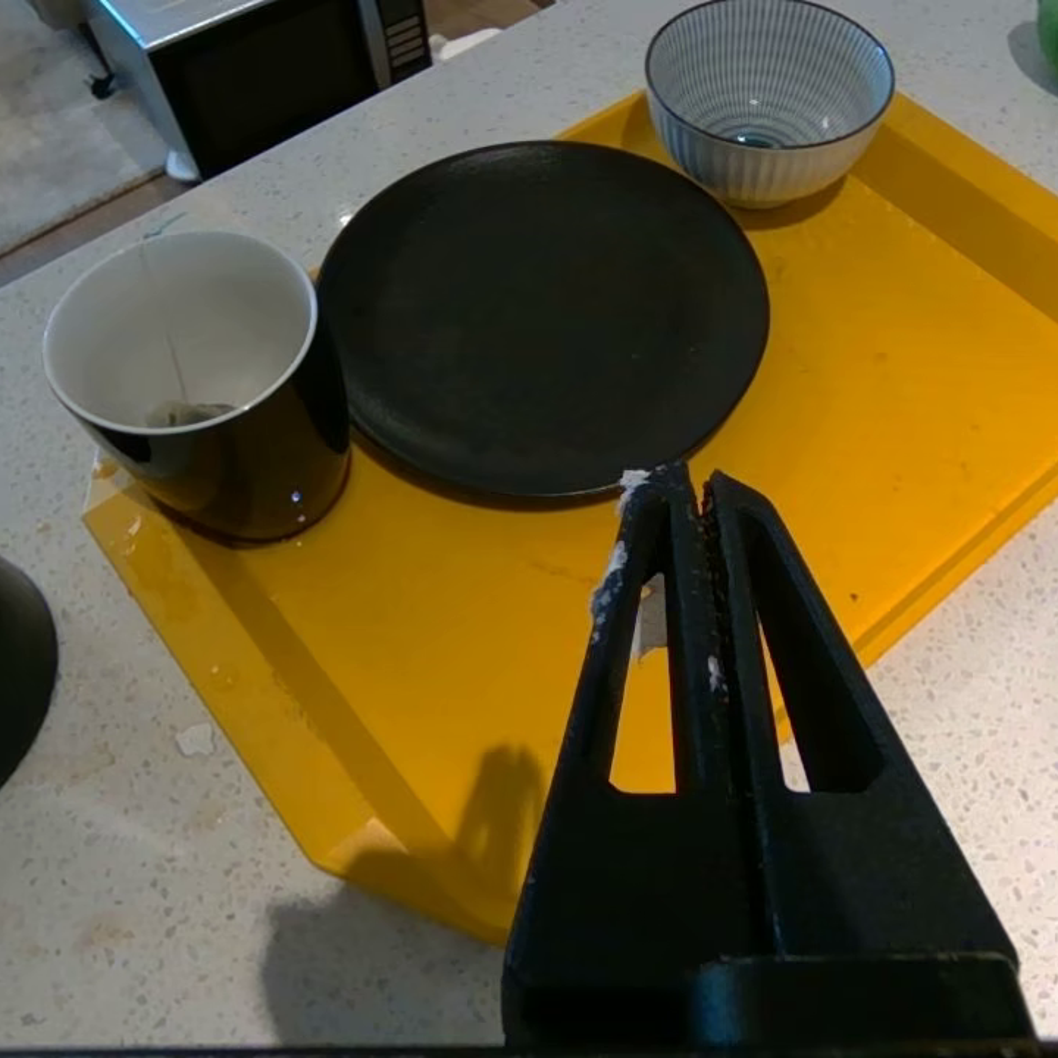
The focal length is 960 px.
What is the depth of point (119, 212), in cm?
176.4
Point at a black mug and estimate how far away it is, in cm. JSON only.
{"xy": [193, 365], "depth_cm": 37.4}
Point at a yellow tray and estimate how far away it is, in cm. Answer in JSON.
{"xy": [376, 641], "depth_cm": 37.0}
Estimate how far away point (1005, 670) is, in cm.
36.8
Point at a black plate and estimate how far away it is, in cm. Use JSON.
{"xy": [545, 313], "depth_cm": 43.7}
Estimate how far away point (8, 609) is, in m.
0.347
